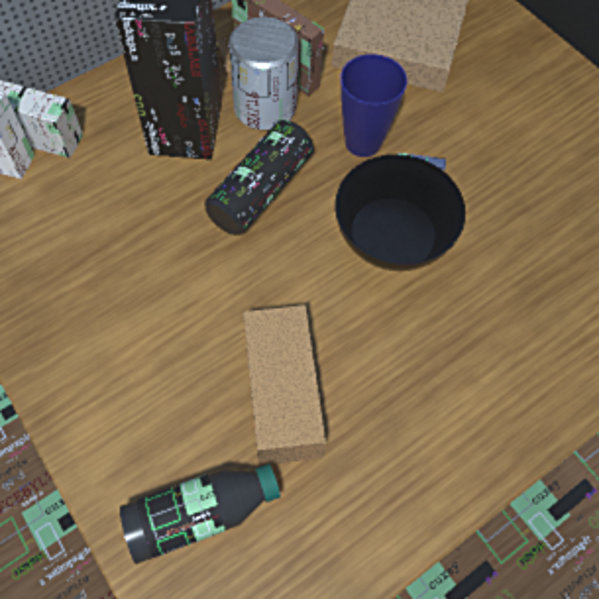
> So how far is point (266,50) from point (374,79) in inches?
4.8 inches
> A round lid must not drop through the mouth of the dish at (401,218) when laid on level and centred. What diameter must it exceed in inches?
5.1 inches
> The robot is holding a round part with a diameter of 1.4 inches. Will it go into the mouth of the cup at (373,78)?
Yes
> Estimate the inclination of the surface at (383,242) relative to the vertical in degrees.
90 degrees
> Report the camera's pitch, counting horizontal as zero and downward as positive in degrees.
65 degrees
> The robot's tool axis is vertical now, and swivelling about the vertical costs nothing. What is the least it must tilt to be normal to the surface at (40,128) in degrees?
89 degrees
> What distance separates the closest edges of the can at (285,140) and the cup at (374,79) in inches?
1.5 inches
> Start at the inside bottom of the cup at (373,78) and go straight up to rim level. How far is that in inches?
4.1 inches
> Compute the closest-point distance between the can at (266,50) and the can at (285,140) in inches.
0.6 inches
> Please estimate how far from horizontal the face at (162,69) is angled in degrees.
90 degrees
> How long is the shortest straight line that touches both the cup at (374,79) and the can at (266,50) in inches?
2.1 inches
